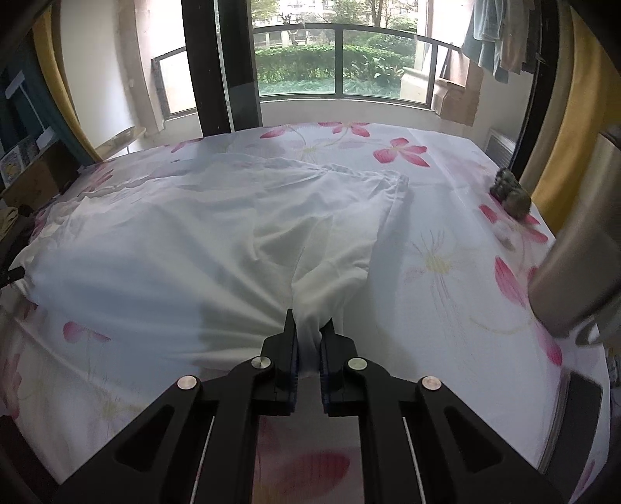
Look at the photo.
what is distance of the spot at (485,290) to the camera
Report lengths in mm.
About 146 mm.

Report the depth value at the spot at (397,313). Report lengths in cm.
14.4 cm or so.

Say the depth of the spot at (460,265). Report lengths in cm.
Looks like 16.4 cm.

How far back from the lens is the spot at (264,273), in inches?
Estimated at 6.4 in.

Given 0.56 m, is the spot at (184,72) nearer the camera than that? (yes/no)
no

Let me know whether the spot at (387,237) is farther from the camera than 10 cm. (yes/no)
yes

